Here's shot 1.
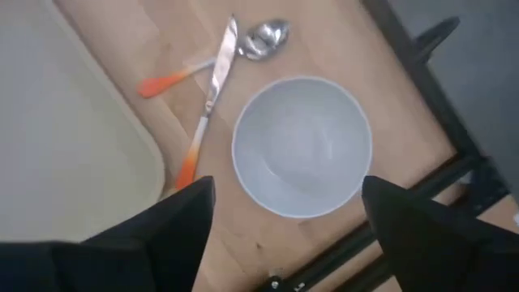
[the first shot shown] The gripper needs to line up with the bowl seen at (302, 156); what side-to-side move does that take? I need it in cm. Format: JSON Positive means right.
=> {"right_cm": 4.5}
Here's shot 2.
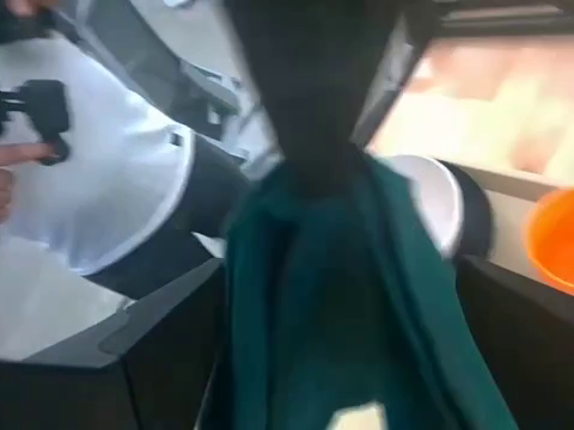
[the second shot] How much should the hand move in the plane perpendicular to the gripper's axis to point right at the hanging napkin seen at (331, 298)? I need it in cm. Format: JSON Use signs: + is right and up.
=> {"right_cm": -0.3, "up_cm": -0.5}
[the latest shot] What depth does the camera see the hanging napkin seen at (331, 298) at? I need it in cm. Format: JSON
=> {"estimate_cm": 10.8}
